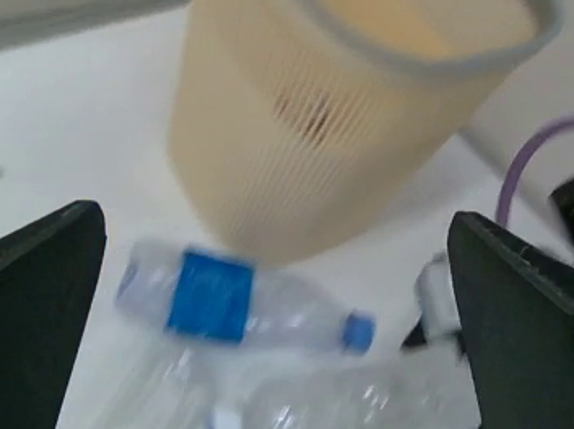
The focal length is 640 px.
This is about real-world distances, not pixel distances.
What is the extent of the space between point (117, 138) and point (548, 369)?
1.975 feet

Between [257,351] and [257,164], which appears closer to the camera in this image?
[257,164]

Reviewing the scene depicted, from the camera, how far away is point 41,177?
1.951 feet

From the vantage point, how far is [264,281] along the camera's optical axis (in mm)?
610

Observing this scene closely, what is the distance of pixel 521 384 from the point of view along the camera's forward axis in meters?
0.10

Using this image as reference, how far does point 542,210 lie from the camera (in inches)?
31.29

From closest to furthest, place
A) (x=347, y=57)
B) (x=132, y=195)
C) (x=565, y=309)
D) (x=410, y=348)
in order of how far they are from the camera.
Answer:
(x=565, y=309) → (x=347, y=57) → (x=410, y=348) → (x=132, y=195)

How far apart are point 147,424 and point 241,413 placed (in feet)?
0.25

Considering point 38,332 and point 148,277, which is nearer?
point 38,332

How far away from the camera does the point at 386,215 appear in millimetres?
711

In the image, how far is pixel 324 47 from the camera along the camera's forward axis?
0.40 m

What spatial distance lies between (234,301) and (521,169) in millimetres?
432

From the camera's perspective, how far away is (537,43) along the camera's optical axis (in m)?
0.44

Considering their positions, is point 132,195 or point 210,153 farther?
point 132,195

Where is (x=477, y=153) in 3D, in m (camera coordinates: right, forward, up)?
(0.248, 0.824, 0.080)

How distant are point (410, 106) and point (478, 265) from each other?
1.029ft

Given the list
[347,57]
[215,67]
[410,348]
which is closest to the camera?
[347,57]

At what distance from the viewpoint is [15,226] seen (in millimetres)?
561

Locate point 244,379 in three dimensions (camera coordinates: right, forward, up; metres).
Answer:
(-0.035, 0.554, -0.137)

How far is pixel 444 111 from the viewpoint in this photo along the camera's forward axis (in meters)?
0.46

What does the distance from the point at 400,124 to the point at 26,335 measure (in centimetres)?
36.3

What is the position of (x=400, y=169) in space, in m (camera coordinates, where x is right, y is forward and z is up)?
(0.097, 0.543, 0.039)

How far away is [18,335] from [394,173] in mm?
449
